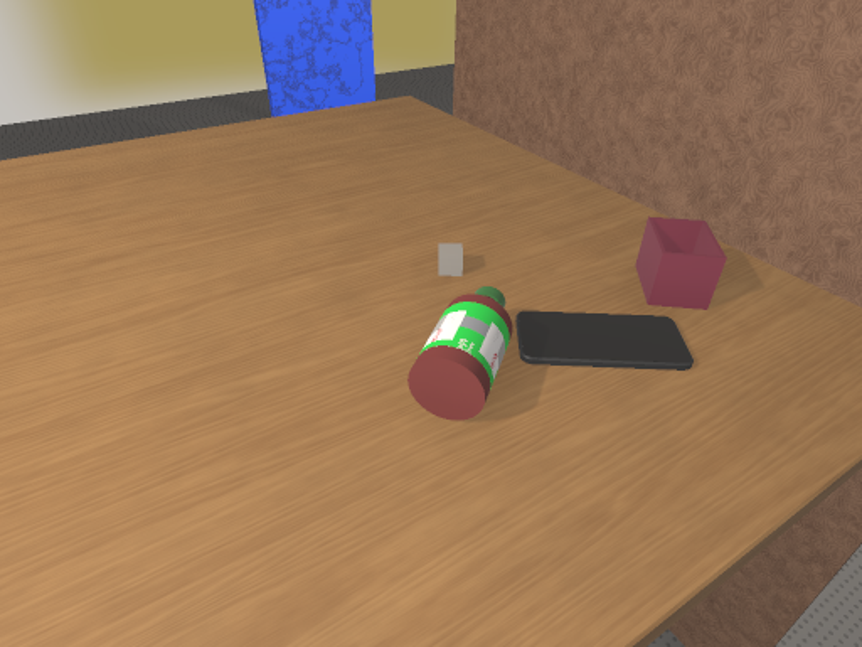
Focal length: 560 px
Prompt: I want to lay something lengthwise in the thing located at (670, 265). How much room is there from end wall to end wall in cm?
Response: 7

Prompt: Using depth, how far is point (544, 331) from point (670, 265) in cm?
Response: 14

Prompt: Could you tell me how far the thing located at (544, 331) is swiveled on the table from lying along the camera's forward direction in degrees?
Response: 88

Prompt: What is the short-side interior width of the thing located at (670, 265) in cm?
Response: 5

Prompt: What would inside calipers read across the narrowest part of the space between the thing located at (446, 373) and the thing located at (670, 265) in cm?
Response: 16

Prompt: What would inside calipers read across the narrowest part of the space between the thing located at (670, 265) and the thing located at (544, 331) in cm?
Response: 3

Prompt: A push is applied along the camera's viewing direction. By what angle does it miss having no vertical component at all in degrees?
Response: 37

